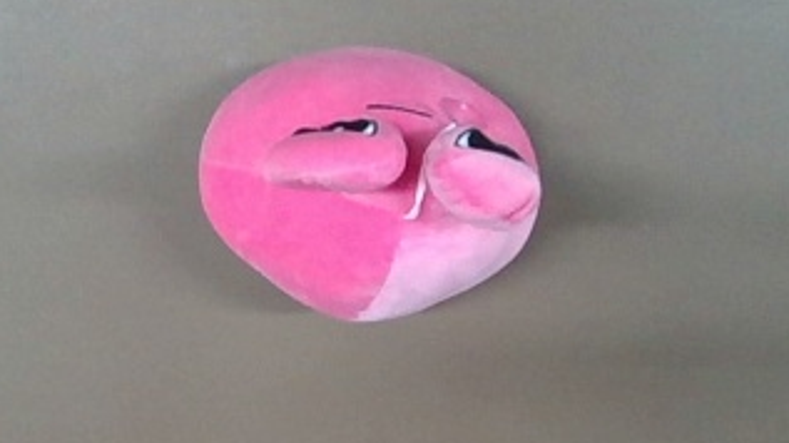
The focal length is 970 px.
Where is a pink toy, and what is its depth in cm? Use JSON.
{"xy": [372, 177], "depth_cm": 41.5}
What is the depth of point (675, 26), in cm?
55.8
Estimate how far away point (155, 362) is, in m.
0.627
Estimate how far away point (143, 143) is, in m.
0.592
